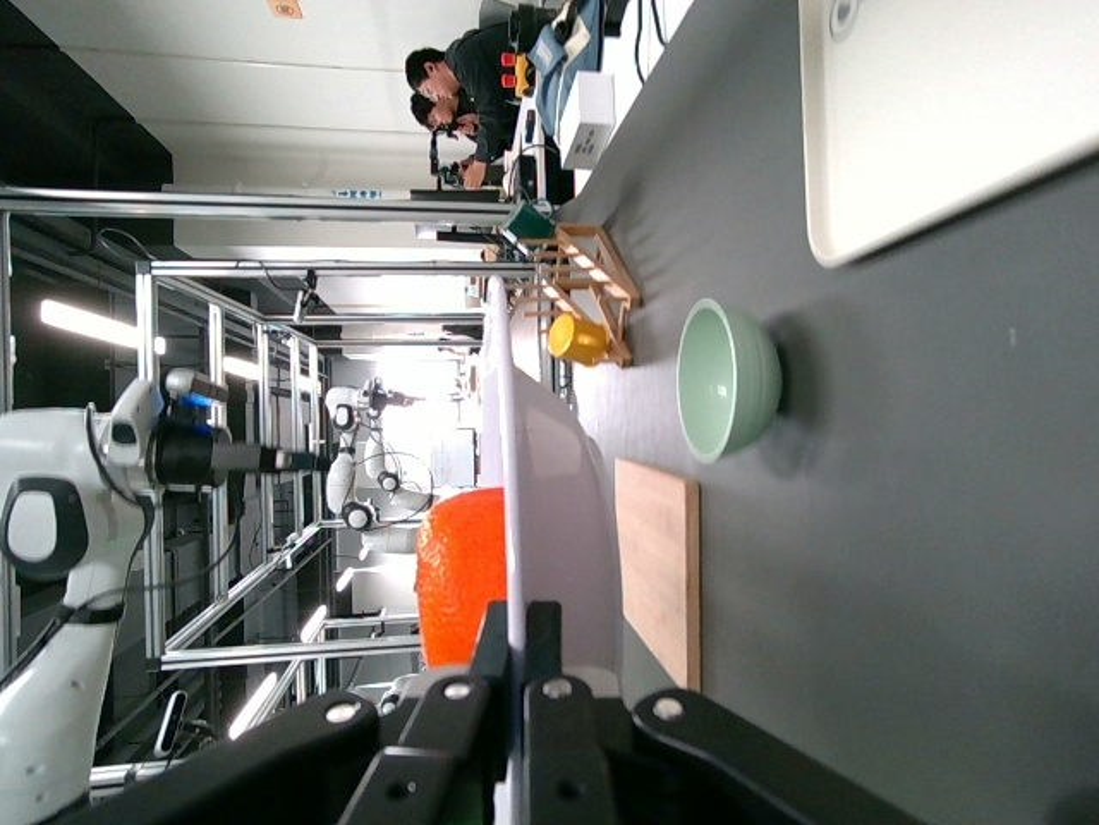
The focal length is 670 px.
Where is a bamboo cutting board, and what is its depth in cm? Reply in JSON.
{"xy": [655, 499], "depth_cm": 83.4}
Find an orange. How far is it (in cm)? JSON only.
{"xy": [459, 540], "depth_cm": 20.4}
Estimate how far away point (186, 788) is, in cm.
9.3
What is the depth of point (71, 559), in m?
0.66
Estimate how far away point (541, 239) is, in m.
1.14
